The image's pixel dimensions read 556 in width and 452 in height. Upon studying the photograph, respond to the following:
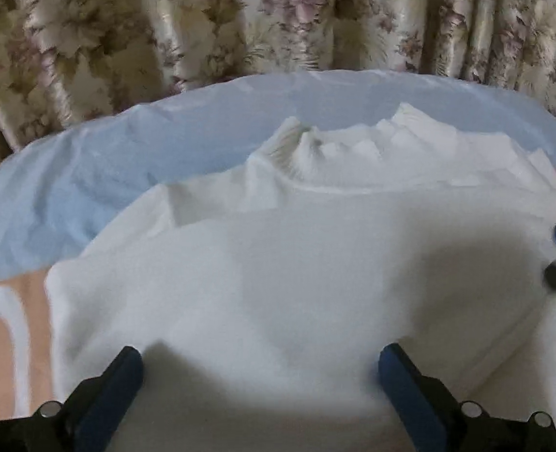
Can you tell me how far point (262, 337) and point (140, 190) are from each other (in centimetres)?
15.2

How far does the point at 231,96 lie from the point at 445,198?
24.1cm

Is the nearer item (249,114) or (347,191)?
(347,191)

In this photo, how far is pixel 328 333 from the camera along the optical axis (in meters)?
0.112

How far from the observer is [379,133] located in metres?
0.236

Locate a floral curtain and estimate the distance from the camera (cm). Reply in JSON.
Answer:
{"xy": [210, 7], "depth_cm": 42.3}

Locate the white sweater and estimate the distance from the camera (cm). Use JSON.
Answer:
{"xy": [307, 292], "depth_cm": 12.3}

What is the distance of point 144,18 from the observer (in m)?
0.416

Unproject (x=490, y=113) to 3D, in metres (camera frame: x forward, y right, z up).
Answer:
(0.307, 0.287, 0.162)

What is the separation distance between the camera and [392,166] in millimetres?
205

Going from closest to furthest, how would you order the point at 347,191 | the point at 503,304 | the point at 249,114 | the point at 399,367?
the point at 399,367 < the point at 503,304 < the point at 347,191 < the point at 249,114

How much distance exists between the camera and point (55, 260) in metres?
0.161

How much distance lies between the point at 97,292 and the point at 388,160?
0.206 meters

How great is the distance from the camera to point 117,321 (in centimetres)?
11.4

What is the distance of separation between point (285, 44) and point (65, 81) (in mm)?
382

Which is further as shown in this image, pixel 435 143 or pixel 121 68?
pixel 121 68

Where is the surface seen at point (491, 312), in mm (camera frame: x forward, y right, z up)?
(117, 109, -39)

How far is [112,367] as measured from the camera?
80 mm

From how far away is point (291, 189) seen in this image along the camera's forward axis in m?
0.186
